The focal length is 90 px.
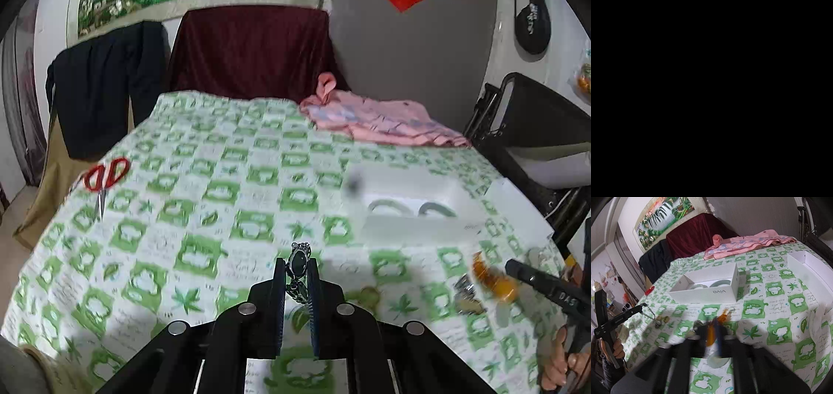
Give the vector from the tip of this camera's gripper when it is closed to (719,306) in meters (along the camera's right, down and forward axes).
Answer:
(0.017, -0.014, 0.070)

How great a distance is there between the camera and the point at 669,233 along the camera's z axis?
0.598 m

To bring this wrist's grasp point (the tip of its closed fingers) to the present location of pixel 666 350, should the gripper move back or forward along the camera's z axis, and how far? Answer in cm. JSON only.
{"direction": "back", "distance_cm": 6.9}

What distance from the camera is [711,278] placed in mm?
285

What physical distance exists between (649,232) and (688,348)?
1356 mm

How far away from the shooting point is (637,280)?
2065 mm

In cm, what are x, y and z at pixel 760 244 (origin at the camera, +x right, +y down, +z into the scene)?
(22.6, -23.7, 33.3)

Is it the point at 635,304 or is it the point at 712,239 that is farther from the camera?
the point at 635,304

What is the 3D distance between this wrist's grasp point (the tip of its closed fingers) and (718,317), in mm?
53

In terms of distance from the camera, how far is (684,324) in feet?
0.653

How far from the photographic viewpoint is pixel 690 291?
0.213 meters

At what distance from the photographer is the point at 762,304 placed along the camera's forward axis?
0.157 meters

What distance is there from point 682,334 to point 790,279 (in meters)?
0.281

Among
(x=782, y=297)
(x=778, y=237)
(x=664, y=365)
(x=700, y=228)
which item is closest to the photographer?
(x=664, y=365)

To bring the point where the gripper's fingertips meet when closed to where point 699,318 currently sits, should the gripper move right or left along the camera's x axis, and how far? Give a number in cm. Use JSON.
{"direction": "left", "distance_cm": 2.7}

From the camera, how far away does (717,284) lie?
25.3 cm

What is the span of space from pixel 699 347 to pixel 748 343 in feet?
0.276

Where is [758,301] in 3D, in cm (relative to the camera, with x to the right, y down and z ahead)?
(9.3, 1.1, 16.5)

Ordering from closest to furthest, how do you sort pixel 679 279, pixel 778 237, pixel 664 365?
1. pixel 664 365
2. pixel 679 279
3. pixel 778 237

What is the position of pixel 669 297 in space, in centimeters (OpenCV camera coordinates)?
(-16.1, 0.3, 32.9)

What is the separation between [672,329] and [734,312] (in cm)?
15.0

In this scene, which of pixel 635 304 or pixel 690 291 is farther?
pixel 635 304

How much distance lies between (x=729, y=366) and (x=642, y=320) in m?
0.360

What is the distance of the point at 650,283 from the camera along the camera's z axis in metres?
1.021

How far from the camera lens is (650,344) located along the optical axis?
7.29 inches

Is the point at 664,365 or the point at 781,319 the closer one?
the point at 664,365

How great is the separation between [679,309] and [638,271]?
271.9cm
